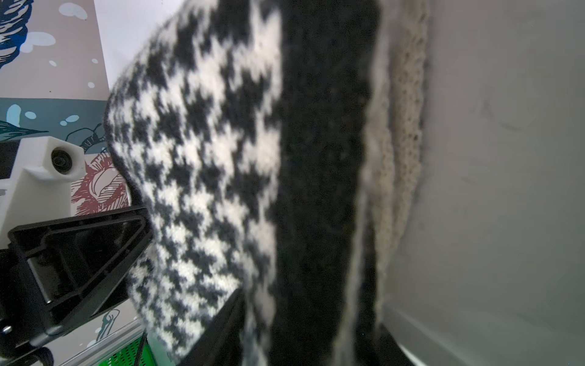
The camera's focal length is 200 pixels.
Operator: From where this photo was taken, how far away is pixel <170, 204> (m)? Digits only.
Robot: 0.111
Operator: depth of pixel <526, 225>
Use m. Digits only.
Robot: 0.054
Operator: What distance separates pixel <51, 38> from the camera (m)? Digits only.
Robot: 0.273
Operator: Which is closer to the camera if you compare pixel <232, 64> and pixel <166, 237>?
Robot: pixel <232, 64>
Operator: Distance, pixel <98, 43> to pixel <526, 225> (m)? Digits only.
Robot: 0.476
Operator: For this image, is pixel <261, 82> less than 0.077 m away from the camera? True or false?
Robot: true
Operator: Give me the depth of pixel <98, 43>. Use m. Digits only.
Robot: 0.304
